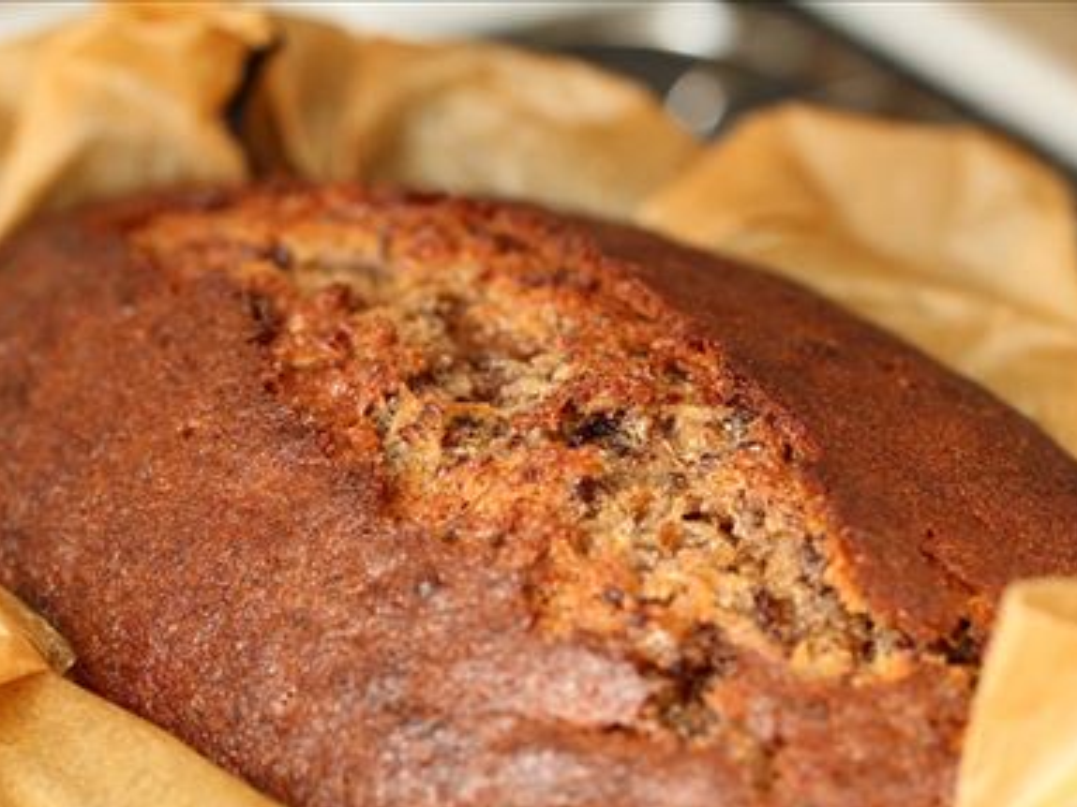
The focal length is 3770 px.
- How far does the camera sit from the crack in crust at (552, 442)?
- 0.539 meters
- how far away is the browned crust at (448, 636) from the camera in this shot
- 0.519 meters
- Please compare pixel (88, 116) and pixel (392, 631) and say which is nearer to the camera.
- pixel (392, 631)
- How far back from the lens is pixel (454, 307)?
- 0.584 meters
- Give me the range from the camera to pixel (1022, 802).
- 0.480 meters
